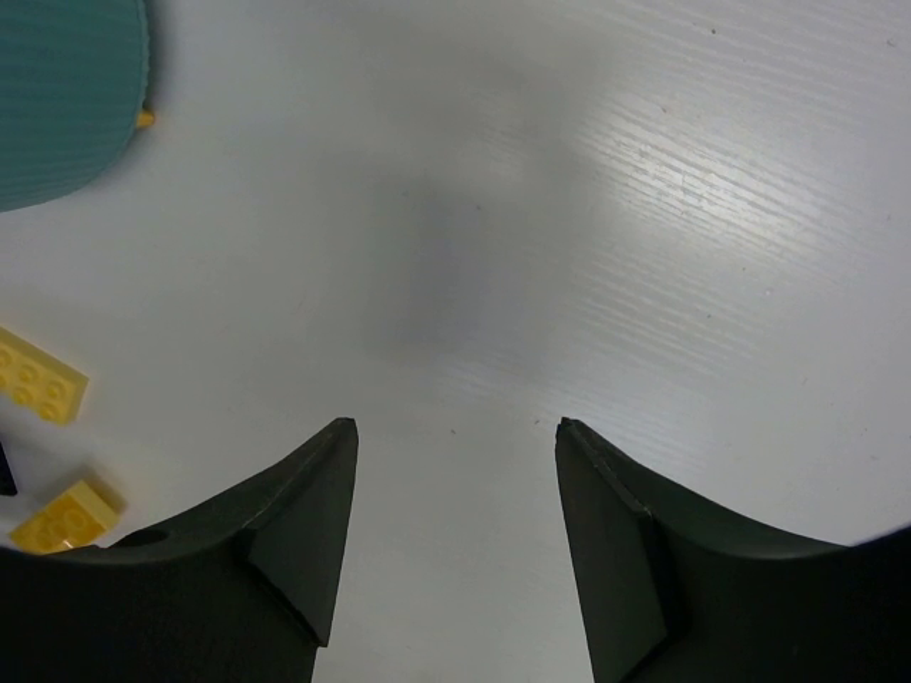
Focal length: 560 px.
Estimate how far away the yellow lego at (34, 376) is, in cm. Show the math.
Physical size ≈ 3.0 cm
Opposite edges: (19, 403), (48, 354)
Size in pixels = sqrt((48 - 19)^2 + (403 - 354)^2) = 57 px
Distance from the camera = focal length * physical size / size in pixels = 560 * 3.0 / 57 = 29.5 cm
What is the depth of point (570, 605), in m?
0.305
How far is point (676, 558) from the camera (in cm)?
6.8
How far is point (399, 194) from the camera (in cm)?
23.6
